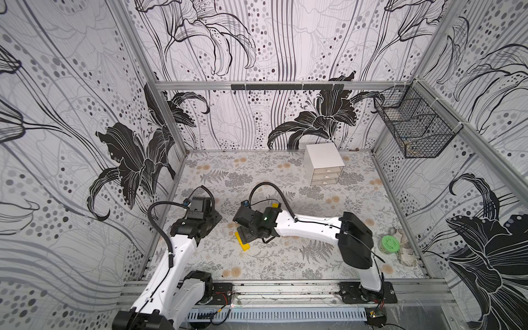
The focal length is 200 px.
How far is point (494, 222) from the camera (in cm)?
61.0
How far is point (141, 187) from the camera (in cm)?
87.3
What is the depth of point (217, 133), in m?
1.181
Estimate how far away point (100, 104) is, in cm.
65.2
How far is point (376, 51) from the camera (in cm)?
84.7
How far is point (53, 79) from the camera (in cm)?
50.9
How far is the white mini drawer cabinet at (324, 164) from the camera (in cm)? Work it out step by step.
Physical size ≈ 21.7 cm
Edges: (323, 144), (325, 185)
Apparent size = √((325 − 323)² + (185 − 144)²) = 41 px
Depth = focal length × physical size / apparent size = 200 × 21.7 / 41 = 105.9 cm
